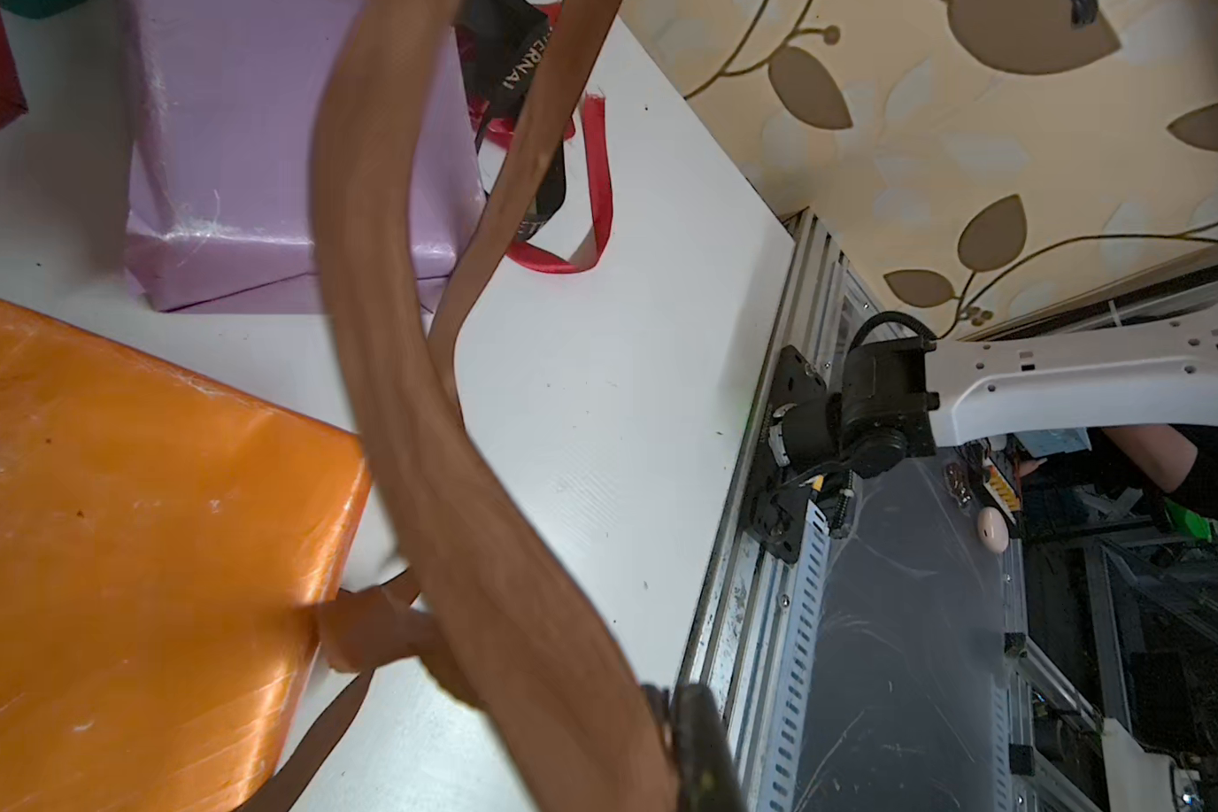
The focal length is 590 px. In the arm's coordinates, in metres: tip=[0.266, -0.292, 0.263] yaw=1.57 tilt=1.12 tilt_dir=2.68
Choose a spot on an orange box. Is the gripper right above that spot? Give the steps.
Orange box: at (94, 522)
Going straight down, the gripper lands at: (294, 708)
Error right in the image ≈ -0.083 m
Error up in the image ≈ 0.048 m
Image right, in the arm's axes = (cos(yaw), sin(yaw)) = (cos(1.57), sin(1.57)) = (0.001, 1.000)
Image up, in the arm's axes = (-sin(yaw), cos(yaw)) = (-1.000, 0.001)
Move = error right × image right + error up × image up = -0.083 × (0.001, 1.000) + 0.048 × (-1.000, 0.001) = (-0.048, -0.083) m
New position = tip + move = (0.266, -0.292) + (-0.048, -0.083) = (0.218, -0.375) m
Length of the move = √((-0.048)² + (-0.083)²) = 0.096 m
Lined up (within 0.02 m)? 0.096 ≥ 0.02, so no
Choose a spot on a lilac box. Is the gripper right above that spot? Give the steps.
Lilac box: at (235, 23)
Going straight down, the gripper lands at: (294, 708)
Error right in the image ≈ -0.101 m
Error up in the image ≈ 0.236 m
Image right, in the arm's axes = (cos(yaw), sin(yaw)) = (cos(1.57), sin(1.57)) = (0.001, 1.000)
Image up, in the arm's axes = (-sin(yaw), cos(yaw)) = (-1.000, 0.001)
Move = error right × image right + error up × image up = -0.101 × (0.001, 1.000) + 0.236 × (-1.000, 0.001) = (-0.236, -0.101) m
New position = tip + move = (0.266, -0.292) + (-0.236, -0.101) = (0.030, -0.393) m
Length of the move = √((-0.236)² + (-0.101)²) = 0.257 m
Lined up (within 0.02 m)? 0.257 ≥ 0.02, so no
